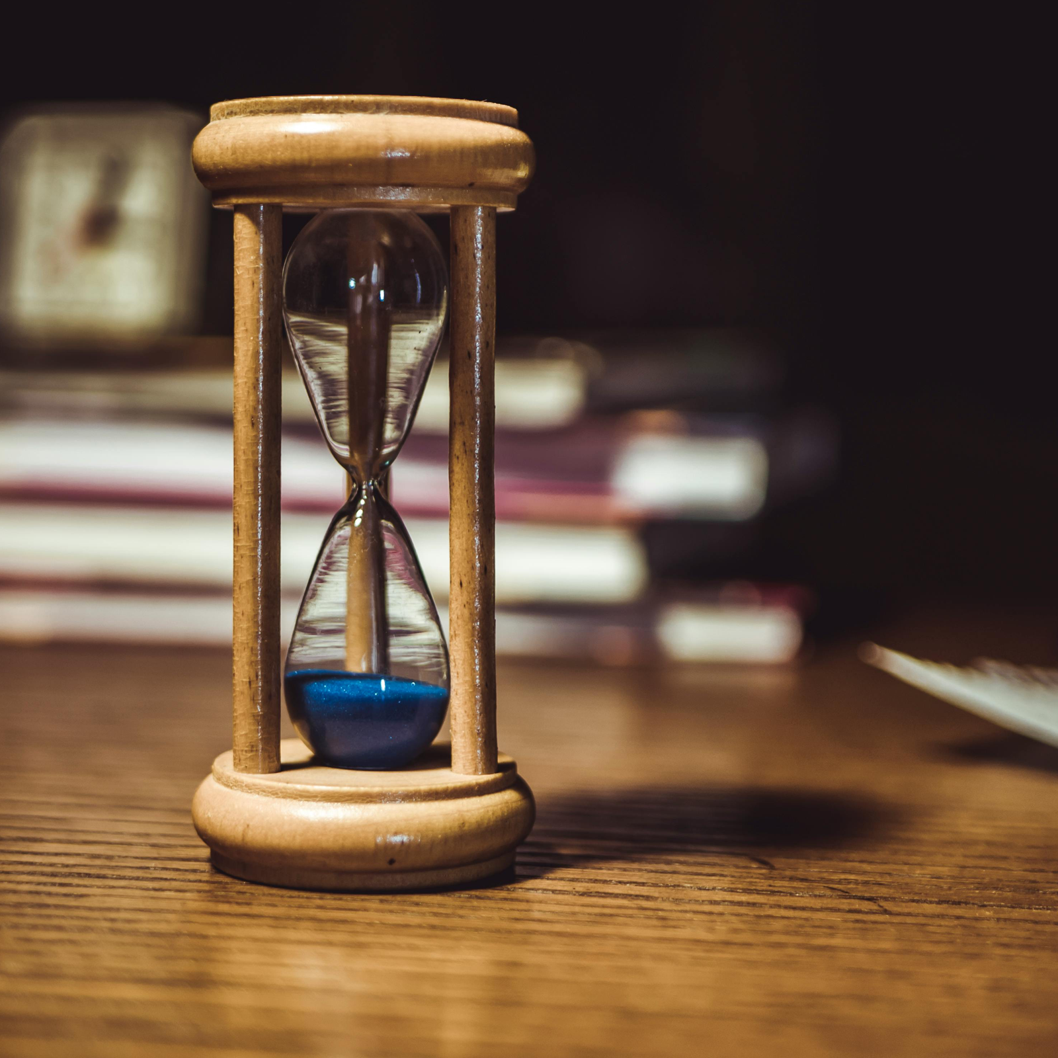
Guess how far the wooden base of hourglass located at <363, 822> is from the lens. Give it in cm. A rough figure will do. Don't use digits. thirty-two centimetres
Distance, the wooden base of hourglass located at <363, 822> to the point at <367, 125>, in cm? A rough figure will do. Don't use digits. nine centimetres
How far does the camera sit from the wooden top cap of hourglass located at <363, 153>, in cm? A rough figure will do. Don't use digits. thirty-two centimetres
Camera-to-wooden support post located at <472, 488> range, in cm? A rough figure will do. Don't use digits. thirty-three centimetres
